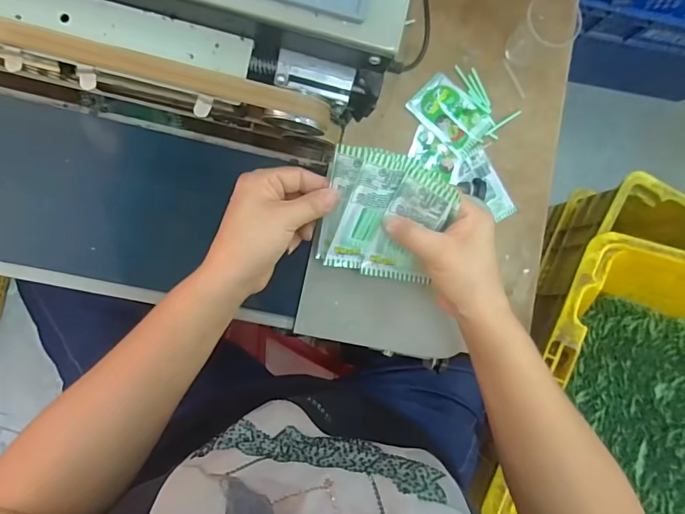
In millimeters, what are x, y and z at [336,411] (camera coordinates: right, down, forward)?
(-5, 124, 358)

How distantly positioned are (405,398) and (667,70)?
40.13 inches

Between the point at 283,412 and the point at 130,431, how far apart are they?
10.2cm

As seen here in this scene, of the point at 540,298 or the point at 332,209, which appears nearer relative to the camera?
the point at 332,209

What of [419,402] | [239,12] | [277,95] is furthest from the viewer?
[419,402]

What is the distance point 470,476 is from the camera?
0.507 metres

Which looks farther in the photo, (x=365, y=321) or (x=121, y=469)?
(x=365, y=321)

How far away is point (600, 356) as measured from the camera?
28.38 inches

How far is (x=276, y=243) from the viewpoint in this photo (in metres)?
0.321

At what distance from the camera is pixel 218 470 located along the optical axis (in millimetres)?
225

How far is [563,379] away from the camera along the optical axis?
21.40 inches

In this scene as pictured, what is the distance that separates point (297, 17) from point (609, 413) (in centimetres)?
73.2

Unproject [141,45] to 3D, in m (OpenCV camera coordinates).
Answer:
(-0.131, -0.138, 0.288)

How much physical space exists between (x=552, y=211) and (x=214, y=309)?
28.70 inches

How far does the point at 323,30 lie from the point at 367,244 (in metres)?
0.161

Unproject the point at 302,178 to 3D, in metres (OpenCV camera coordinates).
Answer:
(-0.031, -0.061, 0.344)

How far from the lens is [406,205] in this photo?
347 millimetres

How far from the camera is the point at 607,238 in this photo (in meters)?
0.565

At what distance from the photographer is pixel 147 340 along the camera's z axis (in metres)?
0.293

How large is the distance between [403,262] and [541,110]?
1.226ft

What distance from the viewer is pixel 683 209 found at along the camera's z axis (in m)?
0.692

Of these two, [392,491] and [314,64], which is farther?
[314,64]

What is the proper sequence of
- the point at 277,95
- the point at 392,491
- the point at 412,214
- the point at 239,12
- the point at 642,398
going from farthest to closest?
1. the point at 642,398
2. the point at 412,214
3. the point at 277,95
4. the point at 239,12
5. the point at 392,491
